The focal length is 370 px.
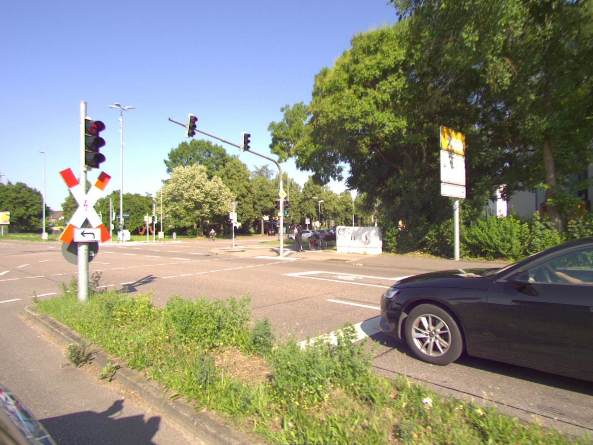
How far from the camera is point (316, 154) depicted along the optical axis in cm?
1982

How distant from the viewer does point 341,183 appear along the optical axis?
66.3ft

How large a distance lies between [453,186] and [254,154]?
958cm

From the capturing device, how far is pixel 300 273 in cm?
1304

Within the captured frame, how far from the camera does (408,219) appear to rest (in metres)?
19.3

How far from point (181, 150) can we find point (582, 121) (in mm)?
74720

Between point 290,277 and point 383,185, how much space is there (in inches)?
518

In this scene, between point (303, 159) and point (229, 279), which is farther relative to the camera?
point (303, 159)

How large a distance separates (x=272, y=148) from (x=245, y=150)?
16610 millimetres

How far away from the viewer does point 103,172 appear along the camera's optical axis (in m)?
6.75

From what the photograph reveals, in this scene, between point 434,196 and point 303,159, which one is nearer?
point 434,196

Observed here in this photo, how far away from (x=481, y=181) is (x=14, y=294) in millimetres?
18190

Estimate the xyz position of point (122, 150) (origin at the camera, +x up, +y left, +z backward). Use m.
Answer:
(7.49, 18.63, -40.06)

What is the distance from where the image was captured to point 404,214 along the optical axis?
18.8m

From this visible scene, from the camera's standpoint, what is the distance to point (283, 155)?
1269 inches

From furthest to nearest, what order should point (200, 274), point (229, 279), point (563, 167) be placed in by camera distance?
point (563, 167) → point (200, 274) → point (229, 279)

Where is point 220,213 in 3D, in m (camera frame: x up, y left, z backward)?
(1.41, 12.24, -59.99)

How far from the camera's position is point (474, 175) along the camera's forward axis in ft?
59.4

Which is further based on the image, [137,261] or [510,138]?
[510,138]

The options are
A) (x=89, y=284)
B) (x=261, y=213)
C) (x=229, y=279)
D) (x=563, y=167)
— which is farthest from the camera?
(x=261, y=213)

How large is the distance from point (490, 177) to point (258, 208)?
61196 millimetres

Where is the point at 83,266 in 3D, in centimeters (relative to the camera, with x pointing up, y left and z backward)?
(-179, 891, -1575)

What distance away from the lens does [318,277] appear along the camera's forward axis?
1152cm
